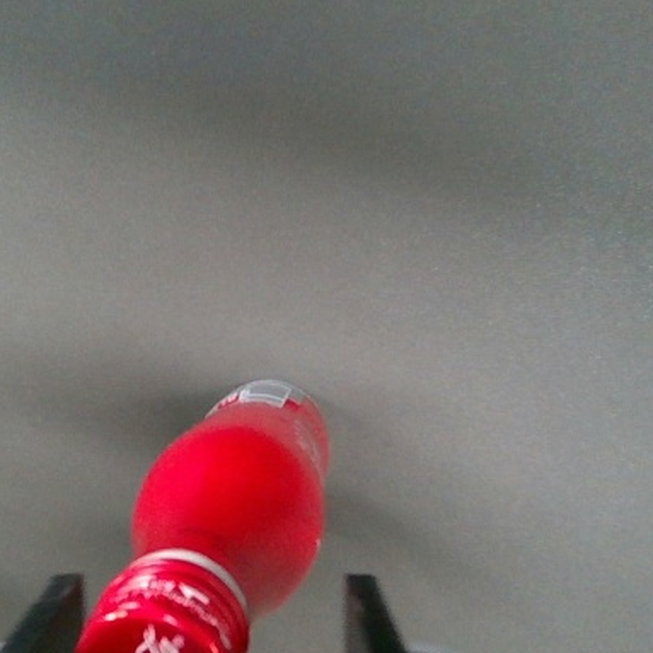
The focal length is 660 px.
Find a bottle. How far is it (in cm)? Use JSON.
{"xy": [229, 503], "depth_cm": 14.5}
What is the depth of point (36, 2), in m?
0.27
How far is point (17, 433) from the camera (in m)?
0.29
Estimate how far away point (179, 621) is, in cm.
10.2
